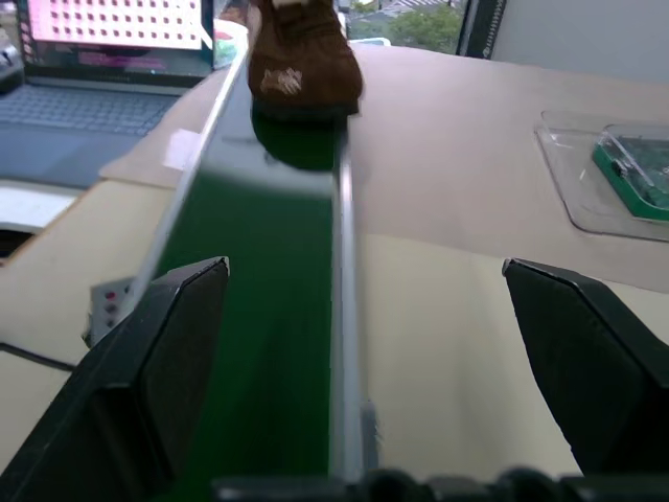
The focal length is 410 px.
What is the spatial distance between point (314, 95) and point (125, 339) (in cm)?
26.2

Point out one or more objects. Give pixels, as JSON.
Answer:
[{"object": "green conveyor belt", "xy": [261, 304]}]

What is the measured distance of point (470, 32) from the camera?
79.6 centimetres

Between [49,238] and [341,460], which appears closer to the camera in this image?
[341,460]

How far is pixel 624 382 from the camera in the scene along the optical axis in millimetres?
64

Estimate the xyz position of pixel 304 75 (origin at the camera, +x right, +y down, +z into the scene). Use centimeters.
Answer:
(-2.1, -12.5, 29.2)

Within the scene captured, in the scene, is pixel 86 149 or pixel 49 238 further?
pixel 86 149

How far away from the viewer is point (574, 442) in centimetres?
7.5

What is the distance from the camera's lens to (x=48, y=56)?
0.623m

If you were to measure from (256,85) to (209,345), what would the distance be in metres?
0.262

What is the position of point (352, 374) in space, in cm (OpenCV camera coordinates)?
(0.7, 4.8, 15.9)

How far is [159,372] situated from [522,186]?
33.7 cm

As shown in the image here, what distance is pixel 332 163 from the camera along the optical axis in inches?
10.29

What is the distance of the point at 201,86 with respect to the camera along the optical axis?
479mm

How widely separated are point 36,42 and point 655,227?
0.820 m

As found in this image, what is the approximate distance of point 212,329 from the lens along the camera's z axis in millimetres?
90

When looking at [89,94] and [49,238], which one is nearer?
[49,238]

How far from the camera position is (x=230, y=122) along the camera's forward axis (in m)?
0.298
